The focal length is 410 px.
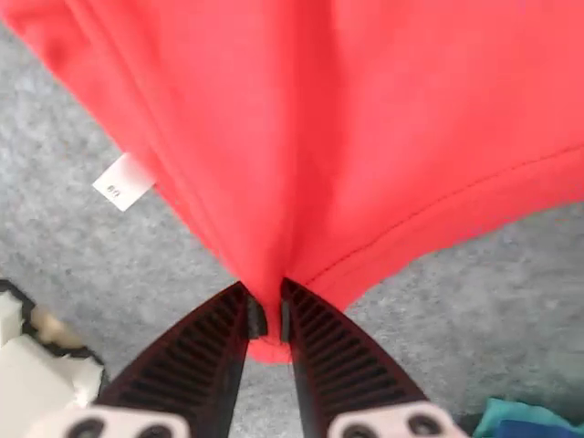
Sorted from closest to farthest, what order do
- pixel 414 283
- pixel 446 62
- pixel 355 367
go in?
pixel 355 367 → pixel 446 62 → pixel 414 283

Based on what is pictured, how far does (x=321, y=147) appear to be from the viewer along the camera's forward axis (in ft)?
0.456

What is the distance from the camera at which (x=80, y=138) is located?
15.9 centimetres

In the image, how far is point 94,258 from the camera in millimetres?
191

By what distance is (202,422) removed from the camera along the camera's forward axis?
0.253 feet

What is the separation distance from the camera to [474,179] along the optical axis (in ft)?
0.451

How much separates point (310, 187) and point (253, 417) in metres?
0.158

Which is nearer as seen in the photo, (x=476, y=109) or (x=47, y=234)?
(x=476, y=109)

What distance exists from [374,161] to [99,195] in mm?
114

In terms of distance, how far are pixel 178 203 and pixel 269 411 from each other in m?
0.135

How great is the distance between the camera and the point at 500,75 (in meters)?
0.122

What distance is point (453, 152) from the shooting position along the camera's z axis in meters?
0.134

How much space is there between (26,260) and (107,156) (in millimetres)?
81

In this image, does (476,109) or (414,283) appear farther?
(414,283)

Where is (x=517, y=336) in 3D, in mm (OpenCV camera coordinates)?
(91, 49, 173)

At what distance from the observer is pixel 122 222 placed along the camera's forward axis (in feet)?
0.581

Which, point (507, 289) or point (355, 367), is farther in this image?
point (507, 289)

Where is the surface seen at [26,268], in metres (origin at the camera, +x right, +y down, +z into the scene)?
(-0.135, 0.024, 0.202)

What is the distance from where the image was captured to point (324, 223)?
0.149m

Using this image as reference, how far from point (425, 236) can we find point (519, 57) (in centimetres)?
6.3

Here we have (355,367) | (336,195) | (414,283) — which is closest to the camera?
(355,367)

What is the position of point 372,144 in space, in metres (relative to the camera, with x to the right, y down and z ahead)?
(0.024, -0.025, 0.137)

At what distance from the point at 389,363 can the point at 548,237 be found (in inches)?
3.63
